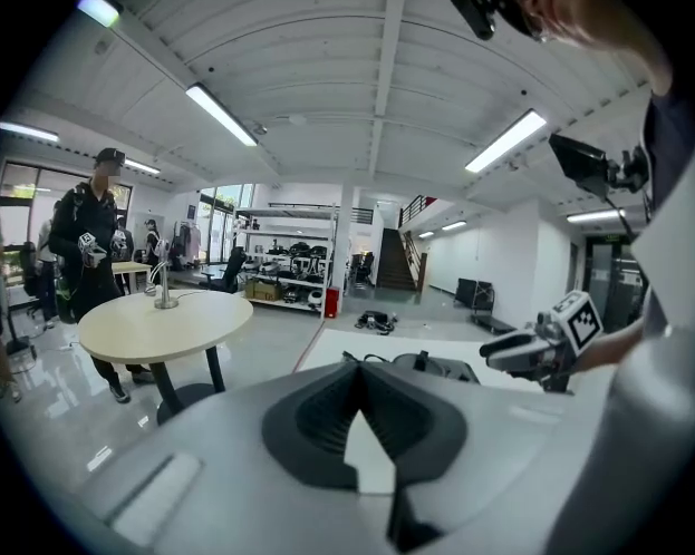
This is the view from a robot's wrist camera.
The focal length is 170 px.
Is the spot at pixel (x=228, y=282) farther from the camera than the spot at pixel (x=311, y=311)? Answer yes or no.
No

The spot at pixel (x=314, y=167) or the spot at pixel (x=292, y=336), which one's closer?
The spot at pixel (x=292, y=336)

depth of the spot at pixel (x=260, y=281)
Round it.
2.9 m

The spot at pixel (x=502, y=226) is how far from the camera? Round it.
3.0 m

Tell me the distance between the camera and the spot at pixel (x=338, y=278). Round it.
3.3 m

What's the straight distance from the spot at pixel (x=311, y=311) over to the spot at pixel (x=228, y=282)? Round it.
1.5 m

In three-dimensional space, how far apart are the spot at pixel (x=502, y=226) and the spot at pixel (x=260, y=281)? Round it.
5.4 m

